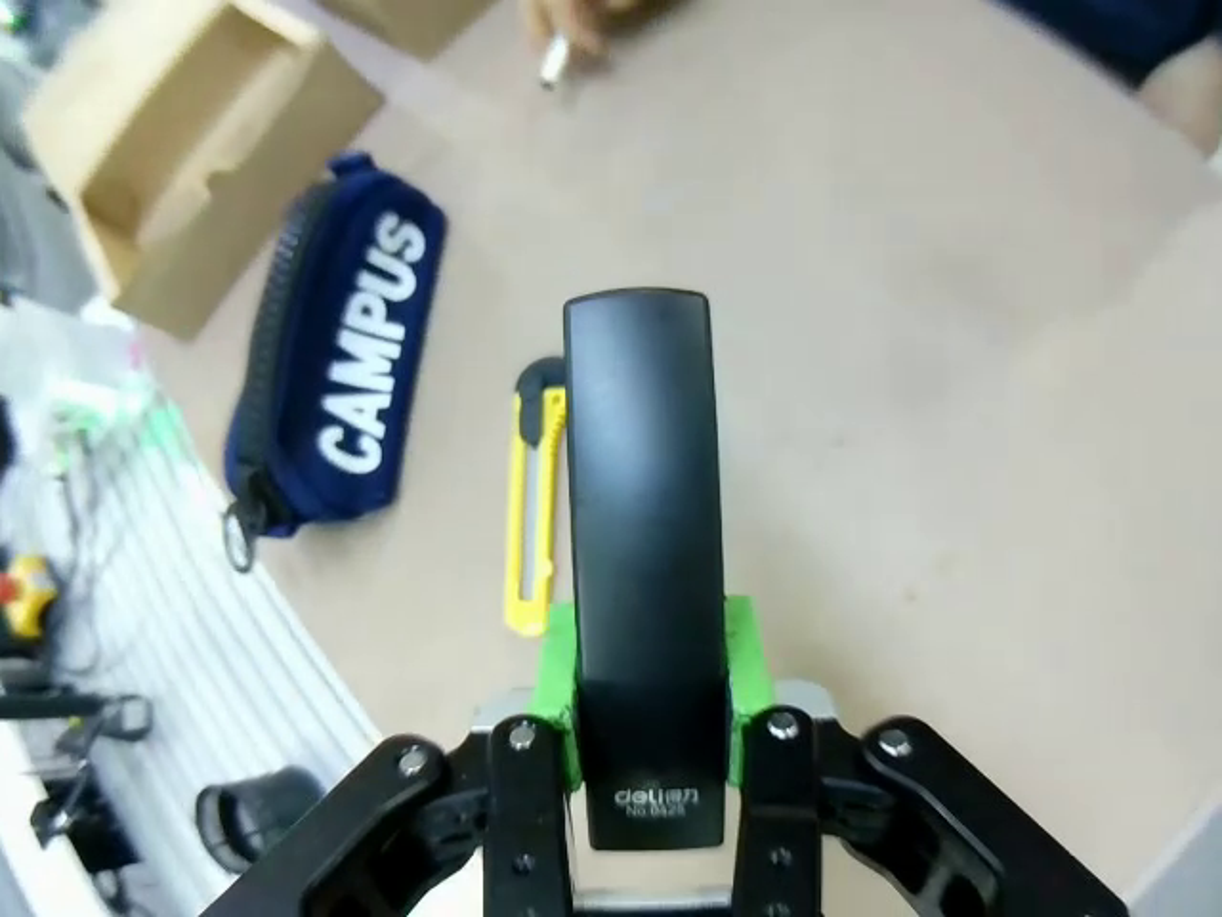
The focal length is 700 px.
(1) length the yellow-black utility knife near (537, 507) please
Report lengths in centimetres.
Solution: 14.6 cm.
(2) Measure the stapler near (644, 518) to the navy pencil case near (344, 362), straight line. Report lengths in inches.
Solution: 11.8 in.
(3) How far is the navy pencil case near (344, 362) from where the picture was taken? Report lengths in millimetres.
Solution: 369 mm.
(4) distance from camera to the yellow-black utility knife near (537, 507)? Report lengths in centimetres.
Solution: 36.6 cm.
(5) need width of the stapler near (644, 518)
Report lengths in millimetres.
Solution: 26 mm.
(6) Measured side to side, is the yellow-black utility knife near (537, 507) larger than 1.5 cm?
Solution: Yes.
